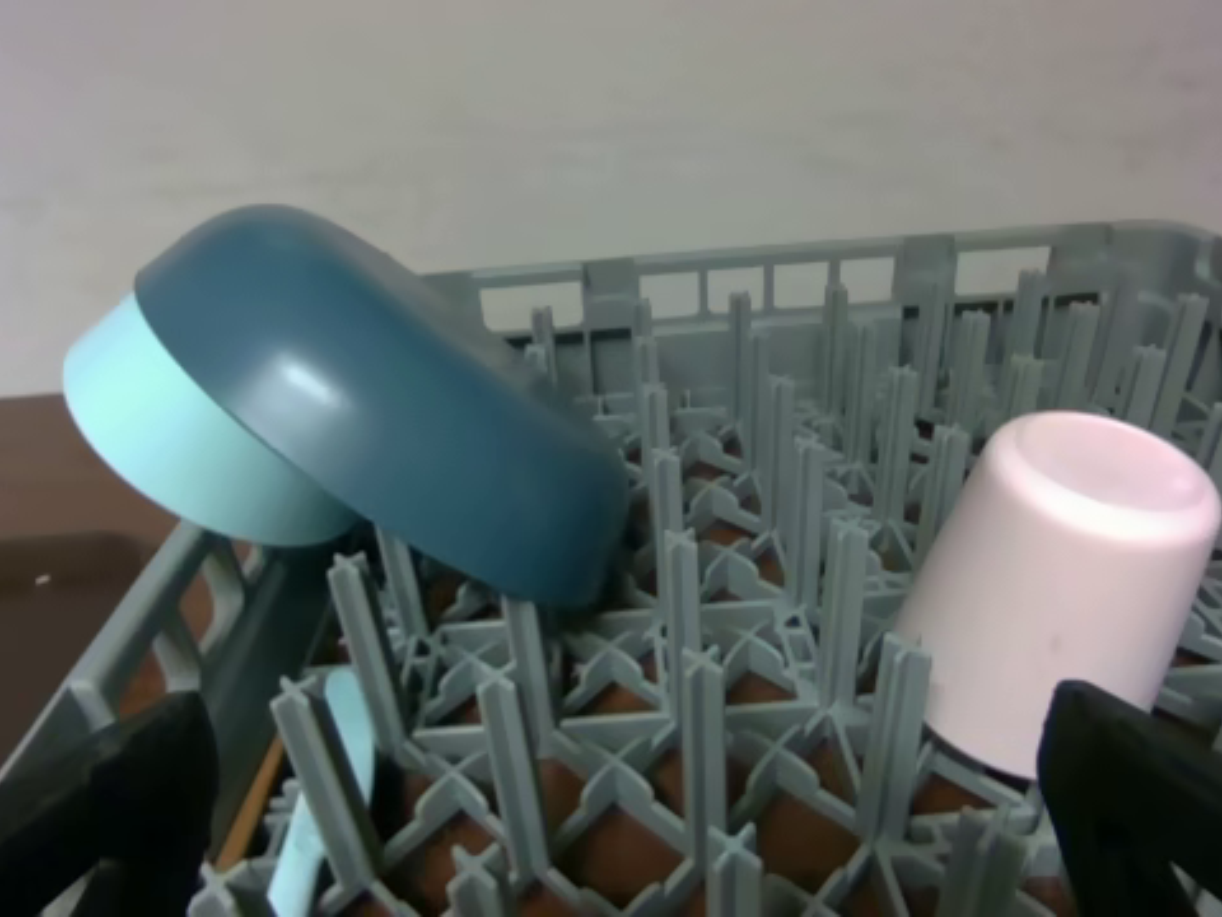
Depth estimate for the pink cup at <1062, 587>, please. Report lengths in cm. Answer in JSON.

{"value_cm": 20.5}

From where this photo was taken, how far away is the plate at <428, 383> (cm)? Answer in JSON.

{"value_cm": 24.3}

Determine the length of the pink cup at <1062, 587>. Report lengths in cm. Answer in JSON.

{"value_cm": 10.7}

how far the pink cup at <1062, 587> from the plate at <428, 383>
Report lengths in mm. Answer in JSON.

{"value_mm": 179}

